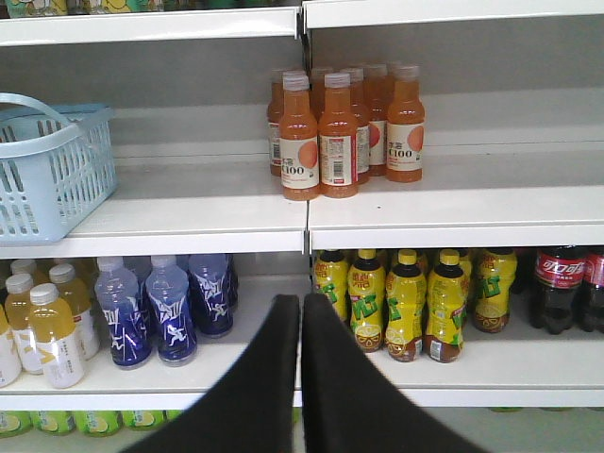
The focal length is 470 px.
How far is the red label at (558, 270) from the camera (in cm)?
90.6
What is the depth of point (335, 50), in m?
0.931
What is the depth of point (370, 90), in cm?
83.2
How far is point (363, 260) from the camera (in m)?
0.827
